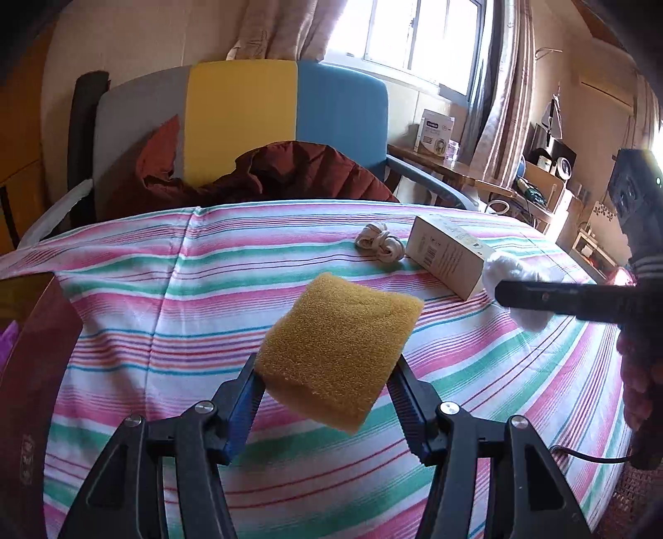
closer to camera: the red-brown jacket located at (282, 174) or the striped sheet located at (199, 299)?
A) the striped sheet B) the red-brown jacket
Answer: A)
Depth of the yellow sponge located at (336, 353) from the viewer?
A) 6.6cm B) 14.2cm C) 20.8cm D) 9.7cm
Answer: D)
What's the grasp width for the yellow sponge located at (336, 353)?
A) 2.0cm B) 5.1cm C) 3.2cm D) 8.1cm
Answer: B)
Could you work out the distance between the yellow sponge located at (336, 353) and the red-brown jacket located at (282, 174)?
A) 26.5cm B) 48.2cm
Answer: B)
